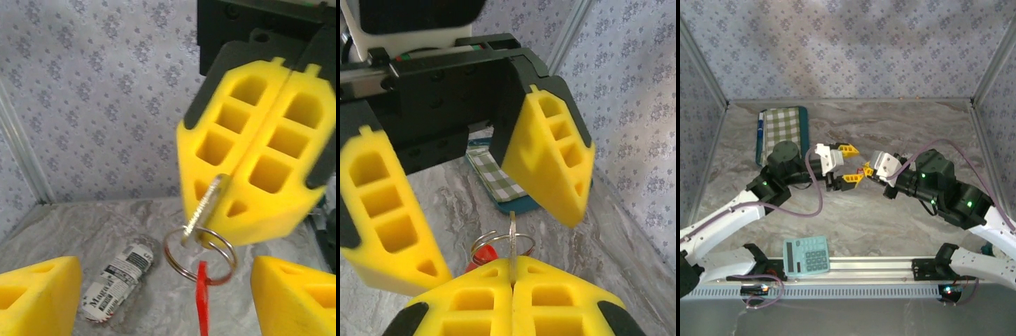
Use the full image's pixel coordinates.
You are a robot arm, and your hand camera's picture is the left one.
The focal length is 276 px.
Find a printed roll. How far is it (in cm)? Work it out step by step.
Position in the image: (117, 277)
Opposite edges: (105, 268), (131, 289)
Span in pixels = √((131 − 105)² + (289 − 268)²) = 33 px
Physical span ≈ 6.2 cm
Distance = focal length × physical span ÷ span in pixels = 276 × 6.2 ÷ 33 = 51.9 cm
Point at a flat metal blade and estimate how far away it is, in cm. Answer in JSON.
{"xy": [204, 207], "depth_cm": 7.7}
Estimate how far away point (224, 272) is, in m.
0.49
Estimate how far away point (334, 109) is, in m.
0.08
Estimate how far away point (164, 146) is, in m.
0.74
